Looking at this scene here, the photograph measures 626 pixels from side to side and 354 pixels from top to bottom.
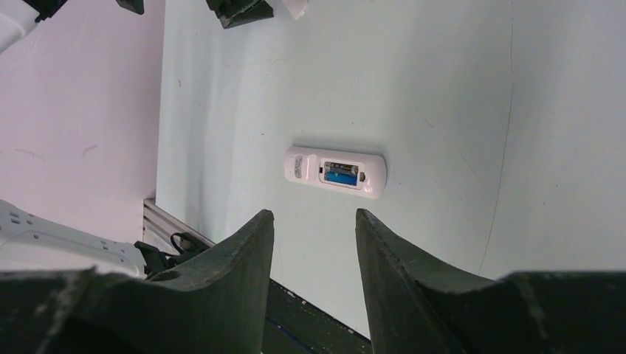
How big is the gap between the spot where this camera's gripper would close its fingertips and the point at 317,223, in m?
0.253

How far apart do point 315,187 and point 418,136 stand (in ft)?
0.477

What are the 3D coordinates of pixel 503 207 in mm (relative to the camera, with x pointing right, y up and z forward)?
(155, -24, 261)

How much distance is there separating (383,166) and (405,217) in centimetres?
5.6

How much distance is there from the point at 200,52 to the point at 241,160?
0.752 ft

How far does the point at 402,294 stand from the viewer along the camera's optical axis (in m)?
0.069

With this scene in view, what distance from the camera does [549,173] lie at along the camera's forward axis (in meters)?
0.239

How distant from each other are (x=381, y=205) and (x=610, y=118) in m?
0.193

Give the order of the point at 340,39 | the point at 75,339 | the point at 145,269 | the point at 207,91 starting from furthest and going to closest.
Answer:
the point at 207,91
the point at 145,269
the point at 340,39
the point at 75,339

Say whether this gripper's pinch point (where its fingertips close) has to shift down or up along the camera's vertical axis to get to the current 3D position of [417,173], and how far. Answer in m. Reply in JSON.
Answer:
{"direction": "up", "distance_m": 0.022}

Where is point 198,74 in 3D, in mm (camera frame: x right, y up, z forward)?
(-214, 189, 577)

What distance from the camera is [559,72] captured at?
232mm

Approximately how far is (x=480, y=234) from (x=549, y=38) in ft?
0.528

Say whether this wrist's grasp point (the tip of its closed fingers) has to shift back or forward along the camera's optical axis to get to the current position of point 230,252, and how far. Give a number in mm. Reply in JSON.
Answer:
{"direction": "back", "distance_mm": 59}

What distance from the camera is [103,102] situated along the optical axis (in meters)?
0.657

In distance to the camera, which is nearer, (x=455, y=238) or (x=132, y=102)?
(x=455, y=238)

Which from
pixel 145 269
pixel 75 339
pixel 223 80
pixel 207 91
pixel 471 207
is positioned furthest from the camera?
pixel 207 91

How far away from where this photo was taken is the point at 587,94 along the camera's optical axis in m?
0.222

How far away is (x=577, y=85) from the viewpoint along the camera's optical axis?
225 mm

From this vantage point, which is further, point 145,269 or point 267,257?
point 145,269

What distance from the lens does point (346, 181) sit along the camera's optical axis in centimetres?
33.9

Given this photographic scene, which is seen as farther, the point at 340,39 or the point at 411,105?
the point at 340,39

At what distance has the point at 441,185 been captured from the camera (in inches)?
11.58

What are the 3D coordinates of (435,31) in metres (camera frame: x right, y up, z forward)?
(0.111, 0.136, 0.291)

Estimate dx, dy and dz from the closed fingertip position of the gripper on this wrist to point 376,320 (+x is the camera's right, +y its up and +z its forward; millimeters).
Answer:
(19, -27, -53)

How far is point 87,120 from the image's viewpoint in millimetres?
644

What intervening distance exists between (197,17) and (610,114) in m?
0.602
